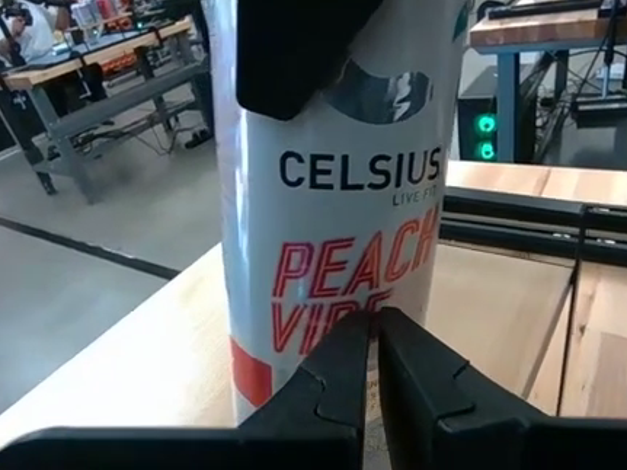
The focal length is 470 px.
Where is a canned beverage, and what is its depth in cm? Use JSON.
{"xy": [330, 172], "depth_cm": 9.5}
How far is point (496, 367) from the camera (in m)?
0.181
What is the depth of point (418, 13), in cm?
8.6
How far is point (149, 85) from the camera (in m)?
3.230
